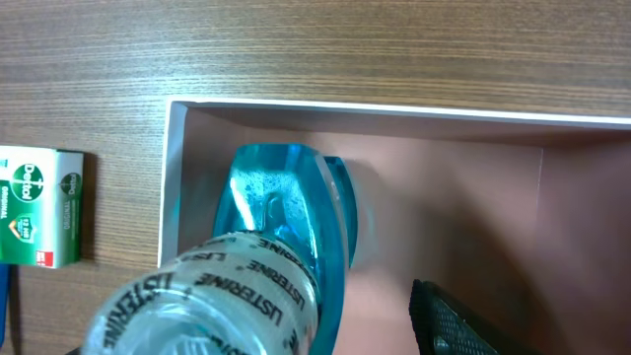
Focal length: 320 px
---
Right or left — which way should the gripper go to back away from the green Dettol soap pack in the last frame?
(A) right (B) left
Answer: (A)
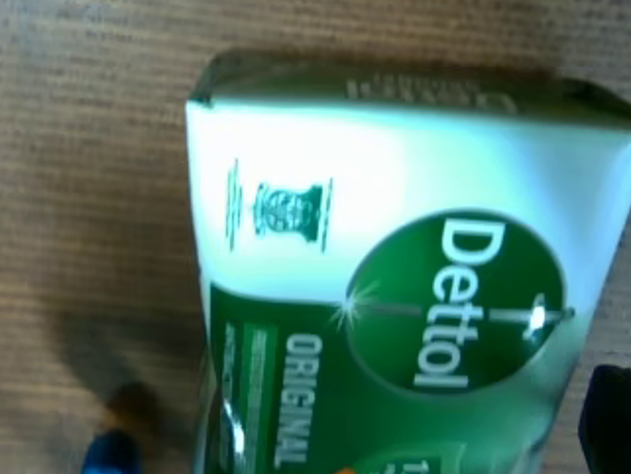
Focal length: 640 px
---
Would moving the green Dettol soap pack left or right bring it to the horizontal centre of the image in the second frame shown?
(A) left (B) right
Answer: (A)
